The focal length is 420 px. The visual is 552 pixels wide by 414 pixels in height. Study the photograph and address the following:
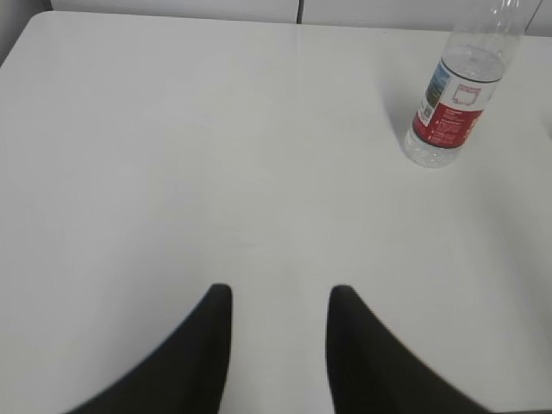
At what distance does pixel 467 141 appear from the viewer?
520mm

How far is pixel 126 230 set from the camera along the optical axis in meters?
0.39

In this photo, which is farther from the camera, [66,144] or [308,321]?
[66,144]

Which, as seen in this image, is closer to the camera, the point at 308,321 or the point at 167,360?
the point at 167,360

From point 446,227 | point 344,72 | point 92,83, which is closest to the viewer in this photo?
point 446,227

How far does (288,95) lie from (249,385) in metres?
0.36

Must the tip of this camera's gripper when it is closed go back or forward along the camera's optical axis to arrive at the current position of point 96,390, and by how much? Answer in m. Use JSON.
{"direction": "forward", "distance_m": 0.184}

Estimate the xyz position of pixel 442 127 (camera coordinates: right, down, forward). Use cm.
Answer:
(17.3, -6.7, 44.2)

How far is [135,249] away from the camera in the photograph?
382 mm

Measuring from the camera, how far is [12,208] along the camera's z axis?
400 millimetres

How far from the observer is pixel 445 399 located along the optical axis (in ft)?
0.23

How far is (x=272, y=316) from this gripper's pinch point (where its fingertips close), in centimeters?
24.2

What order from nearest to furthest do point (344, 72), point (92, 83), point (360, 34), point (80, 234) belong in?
point (80, 234), point (92, 83), point (344, 72), point (360, 34)

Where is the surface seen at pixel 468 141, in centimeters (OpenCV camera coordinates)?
(23.5, -6.1, 52.0)

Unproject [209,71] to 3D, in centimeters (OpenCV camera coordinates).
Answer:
(-9.0, -16.3, 57.3)

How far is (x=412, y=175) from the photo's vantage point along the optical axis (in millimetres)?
474

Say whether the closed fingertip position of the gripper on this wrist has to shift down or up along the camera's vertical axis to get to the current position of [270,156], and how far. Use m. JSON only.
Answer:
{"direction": "up", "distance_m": 0.072}

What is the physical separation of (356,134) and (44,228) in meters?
0.35

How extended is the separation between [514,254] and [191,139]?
1.163 ft

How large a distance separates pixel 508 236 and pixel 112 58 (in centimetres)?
52.5

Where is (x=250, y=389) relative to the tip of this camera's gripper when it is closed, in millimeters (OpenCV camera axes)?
(-21, 113, 193)

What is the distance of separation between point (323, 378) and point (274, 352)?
0.136ft

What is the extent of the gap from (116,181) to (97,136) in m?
0.07

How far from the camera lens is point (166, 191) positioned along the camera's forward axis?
43.0 centimetres

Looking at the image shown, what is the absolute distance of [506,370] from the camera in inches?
13.32

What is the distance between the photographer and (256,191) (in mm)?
440

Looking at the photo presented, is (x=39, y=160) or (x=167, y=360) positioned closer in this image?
(x=167, y=360)
